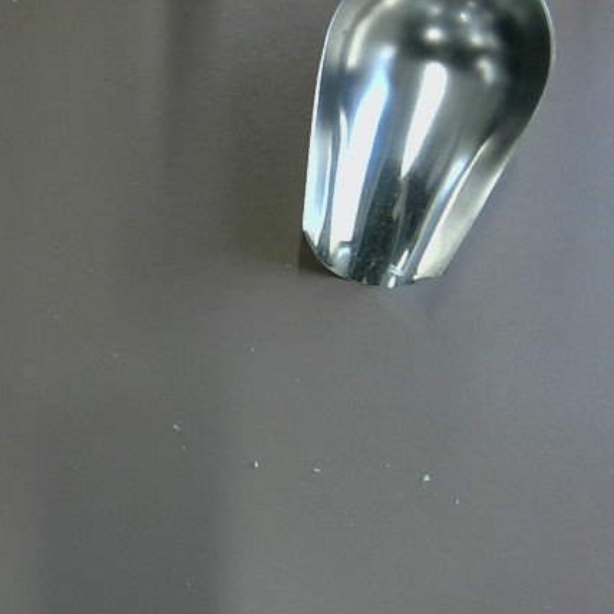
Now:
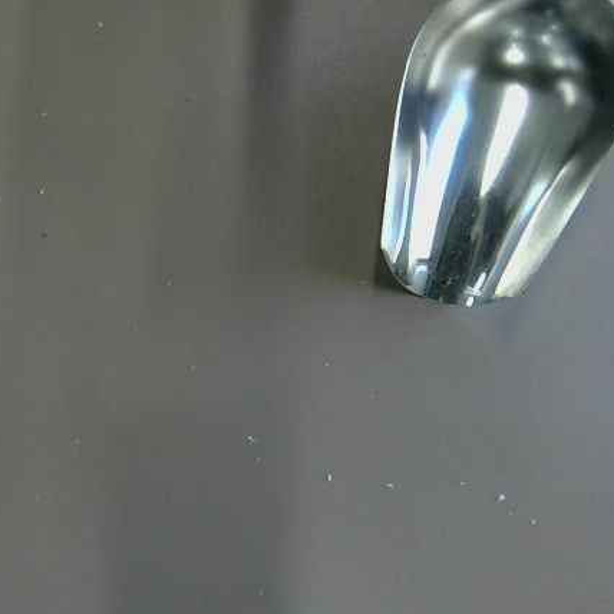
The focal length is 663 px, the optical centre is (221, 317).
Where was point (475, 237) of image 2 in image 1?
[397, 217]
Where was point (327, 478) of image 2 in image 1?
[254, 465]
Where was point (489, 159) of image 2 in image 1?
[410, 138]
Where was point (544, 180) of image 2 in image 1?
[464, 158]
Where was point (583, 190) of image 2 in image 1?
[501, 167]
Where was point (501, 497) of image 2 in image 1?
[426, 477]
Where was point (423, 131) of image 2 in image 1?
[343, 109]
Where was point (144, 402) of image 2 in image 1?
[65, 392]
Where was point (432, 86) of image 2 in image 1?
[352, 64]
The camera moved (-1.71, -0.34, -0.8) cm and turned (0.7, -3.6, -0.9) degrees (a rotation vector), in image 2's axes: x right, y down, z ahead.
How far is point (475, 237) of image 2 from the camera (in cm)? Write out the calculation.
Same point in image 1: (397, 217)
Lens distortion: small
Without the rotation = (397, 217) rotated by (-0.7, 3.6, 0.9) degrees = (444, 227)
Shift in x = 444 - 475 = -31 px
Pixels from centre = 444 - 221 = 223 px
Depth = (focal length * move right - pixels from centre * move ahead) / shift = (663 * (-1.71) - 223 * (-0.8)) / (-31) = (-1133.73 - (-178.4)) / (-31) = -955.33 / (-31) = 30.8 cm
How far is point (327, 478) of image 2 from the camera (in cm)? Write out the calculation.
Same point in image 1: (254, 465)
Lens distortion: small
Without the rotation = (254, 465) rotated by (-0.7, 3.6, 0.9) degrees = (294, 475)
Shift in x = 294 - 327 = -33 px
Pixels from centre = 294 - 221 = 73 px
Depth = (focal length * move right - pixels from centre * move ahead) / shift = (663 * (-1.71) - 73 * (-0.8)) / (-33) = (-1133.73 - (-58.4)) / (-33) = -1075.33 / (-33) = 32.6 cm
